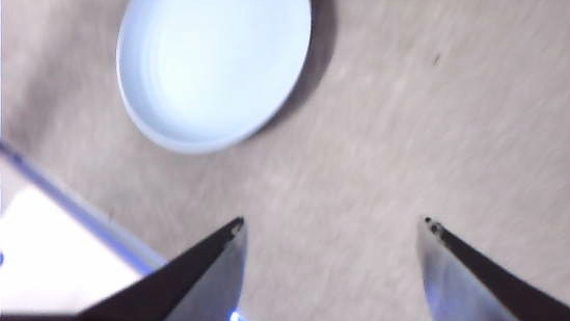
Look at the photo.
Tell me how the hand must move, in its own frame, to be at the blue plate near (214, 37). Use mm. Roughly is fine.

116 millimetres left; 2 millimetres up; 323 millimetres forward

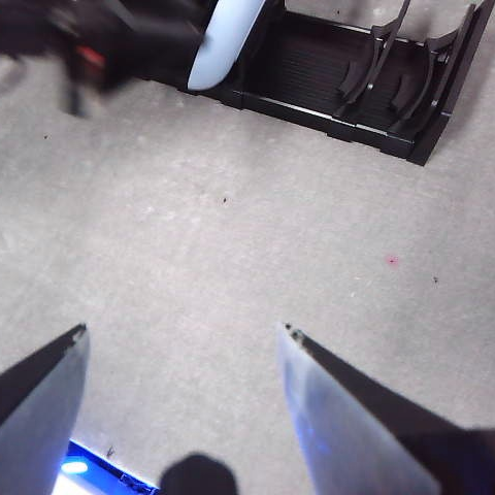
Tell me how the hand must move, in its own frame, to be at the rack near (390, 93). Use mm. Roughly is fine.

190 millimetres right; 47 millimetres up; 353 millimetres forward

